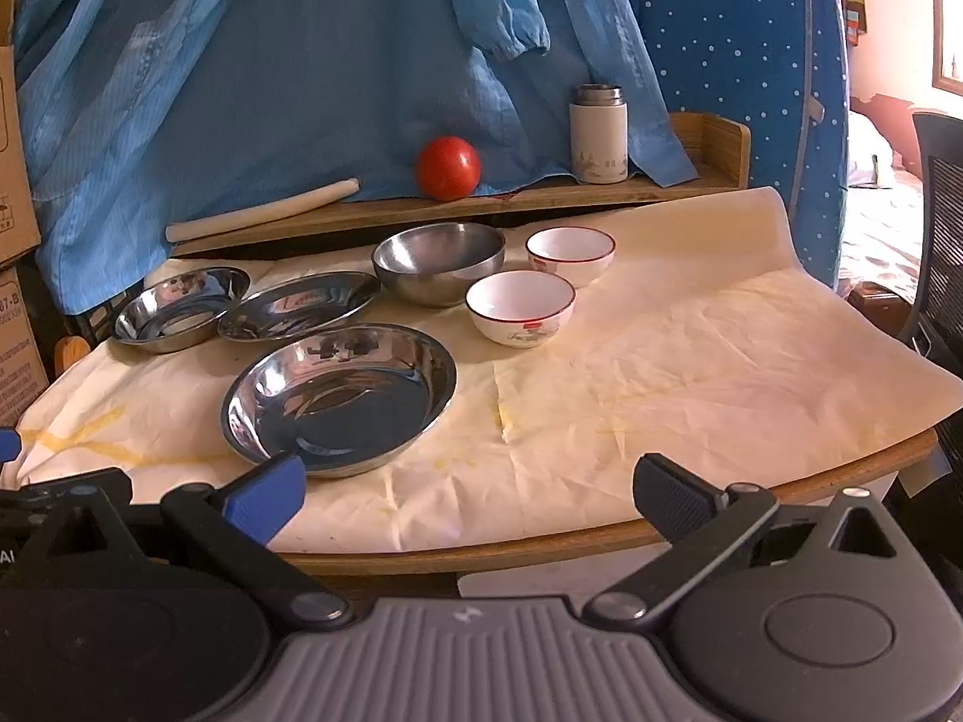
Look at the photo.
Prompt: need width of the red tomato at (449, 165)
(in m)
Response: 0.068 m

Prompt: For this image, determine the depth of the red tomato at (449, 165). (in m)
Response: 0.505 m

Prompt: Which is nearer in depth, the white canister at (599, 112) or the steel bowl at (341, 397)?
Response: the steel bowl

